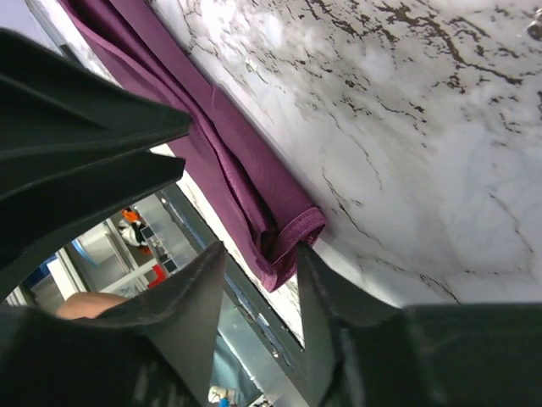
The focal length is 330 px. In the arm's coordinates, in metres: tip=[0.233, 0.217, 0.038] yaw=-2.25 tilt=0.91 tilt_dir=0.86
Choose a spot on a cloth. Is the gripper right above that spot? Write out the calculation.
Cloth: pixel (268, 214)
Going straight down, the gripper lands at: (279, 236)
Offset right in the image ≈ -0.013 m
Offset up in the image ≈ 0.000 m
Image right, in the arm's axes = (cos(yaw), sin(yaw)) = (cos(-2.25), sin(-2.25)) = (-0.628, -0.778)
Image up, in the arm's axes = (-sin(yaw), cos(yaw)) = (0.778, -0.628)
Move = offset right * image right + offset up * image up = -0.013 * (-0.628, -0.778) + 0.000 * (0.778, -0.628) = (0.008, 0.010) m
Target = tip + move = (0.233, 0.217) + (0.008, 0.010) = (0.241, 0.227) m
Distance to move = sqrt(0.008^2 + 0.010^2) = 0.013 m
Lined up (within 0.02 m)? 0.013 < 0.02, so yes
